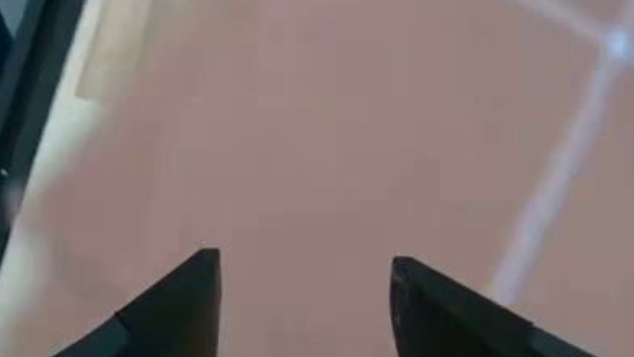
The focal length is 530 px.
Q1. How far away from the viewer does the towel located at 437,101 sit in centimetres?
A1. 20.0 centimetres.

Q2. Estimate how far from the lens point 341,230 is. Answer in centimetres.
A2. 18.3 centimetres.

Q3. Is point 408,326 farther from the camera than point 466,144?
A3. No.

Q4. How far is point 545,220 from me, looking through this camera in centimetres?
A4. 19.6 centimetres.

